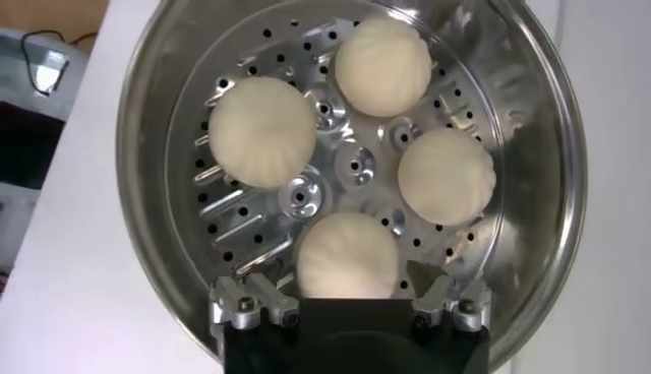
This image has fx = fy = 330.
Is the surface at <260, 37> nearer to the camera than the surface at <604, 44>, or the other way round?
A. the surface at <604, 44> B. the surface at <260, 37>
B
Is the surface at <27, 83> nearer to the camera than the surface at <460, 204>, or the other way round?
A. the surface at <460, 204> B. the surface at <27, 83>
A
Is the surface at <112, 48> nearer to the camera than the surface at <522, 294>, or the other way round?
A. the surface at <112, 48> B. the surface at <522, 294>
B
How much distance separates the camera from the surface at <300, 198>?
A. 26.4 centimeters B. 12.8 centimeters
A
Estimate how far the surface at <112, 48> lies from the surface at <604, 44> in the physical scene.
A. 30.6 centimeters B. 61.1 centimeters C. 15.3 centimeters
B
